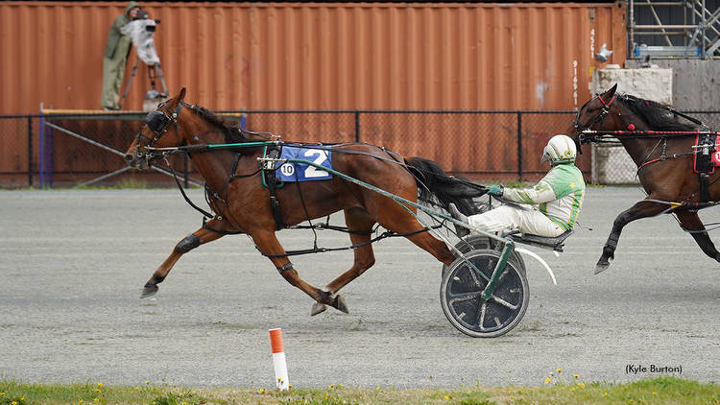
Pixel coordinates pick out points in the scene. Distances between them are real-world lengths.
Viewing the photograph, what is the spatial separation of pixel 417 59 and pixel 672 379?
3063cm

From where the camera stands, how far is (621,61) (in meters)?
42.2

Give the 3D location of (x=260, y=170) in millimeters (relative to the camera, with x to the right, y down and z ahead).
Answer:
(-776, -251, 15781)

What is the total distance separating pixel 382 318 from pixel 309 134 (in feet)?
81.3

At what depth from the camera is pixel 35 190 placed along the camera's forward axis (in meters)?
40.3

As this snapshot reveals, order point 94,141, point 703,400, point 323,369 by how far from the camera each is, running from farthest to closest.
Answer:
1. point 94,141
2. point 323,369
3. point 703,400

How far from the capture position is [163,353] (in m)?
14.1

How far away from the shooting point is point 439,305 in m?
17.7

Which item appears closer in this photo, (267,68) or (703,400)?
(703,400)

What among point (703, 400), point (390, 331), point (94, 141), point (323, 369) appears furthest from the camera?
point (94, 141)

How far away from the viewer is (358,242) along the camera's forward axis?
16594 mm

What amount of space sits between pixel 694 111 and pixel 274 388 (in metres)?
26.1

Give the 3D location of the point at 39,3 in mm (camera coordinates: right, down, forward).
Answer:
(-6589, -4099, 41594)

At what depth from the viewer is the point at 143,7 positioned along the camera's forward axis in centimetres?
4212

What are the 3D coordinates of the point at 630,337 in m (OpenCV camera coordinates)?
(1.99, 0.99, 14.91)

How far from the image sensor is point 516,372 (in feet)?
42.0

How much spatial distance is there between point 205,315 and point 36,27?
2574 centimetres

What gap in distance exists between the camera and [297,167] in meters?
15.7

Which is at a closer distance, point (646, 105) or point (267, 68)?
point (646, 105)

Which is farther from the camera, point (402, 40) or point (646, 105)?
point (402, 40)

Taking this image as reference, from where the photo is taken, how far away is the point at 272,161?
619 inches

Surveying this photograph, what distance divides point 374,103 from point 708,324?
26642mm

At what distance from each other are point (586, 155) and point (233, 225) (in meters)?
25.8
